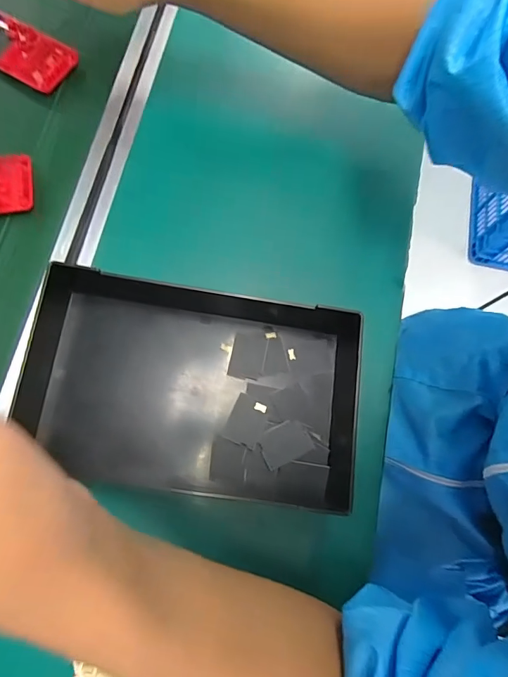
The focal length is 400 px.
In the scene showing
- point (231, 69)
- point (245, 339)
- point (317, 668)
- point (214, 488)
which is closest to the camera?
point (317, 668)

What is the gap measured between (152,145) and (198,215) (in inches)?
3.64

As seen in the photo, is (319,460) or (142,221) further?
(142,221)

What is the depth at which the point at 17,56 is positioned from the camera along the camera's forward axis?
1.425ft

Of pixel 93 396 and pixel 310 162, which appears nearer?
pixel 93 396

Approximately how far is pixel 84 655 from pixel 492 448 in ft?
0.900

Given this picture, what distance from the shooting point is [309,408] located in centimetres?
35.2

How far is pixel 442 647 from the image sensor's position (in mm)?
218

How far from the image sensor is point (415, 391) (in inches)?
16.51

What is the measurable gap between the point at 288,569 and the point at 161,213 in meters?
0.418

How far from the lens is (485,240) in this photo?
49.61 inches

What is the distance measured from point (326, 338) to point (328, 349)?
0.011 meters

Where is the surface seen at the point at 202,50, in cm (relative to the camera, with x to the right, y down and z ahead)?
(-5.6, -29.8, 44.4)

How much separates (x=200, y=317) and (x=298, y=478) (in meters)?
0.166

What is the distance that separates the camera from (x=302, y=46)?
38.7 centimetres

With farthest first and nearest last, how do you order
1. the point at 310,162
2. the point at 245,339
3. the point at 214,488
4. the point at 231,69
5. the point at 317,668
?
1. the point at 310,162
2. the point at 231,69
3. the point at 245,339
4. the point at 214,488
5. the point at 317,668

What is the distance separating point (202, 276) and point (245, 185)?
0.407 feet

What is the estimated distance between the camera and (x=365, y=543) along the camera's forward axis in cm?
37.3

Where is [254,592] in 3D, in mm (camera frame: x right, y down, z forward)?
(0, 147, 223)

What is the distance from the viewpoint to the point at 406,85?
0.346 meters

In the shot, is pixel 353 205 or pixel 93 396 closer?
pixel 93 396

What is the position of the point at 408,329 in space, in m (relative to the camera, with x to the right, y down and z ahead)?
(0.182, -0.007, 0.499)

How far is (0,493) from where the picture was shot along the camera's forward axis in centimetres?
10.2
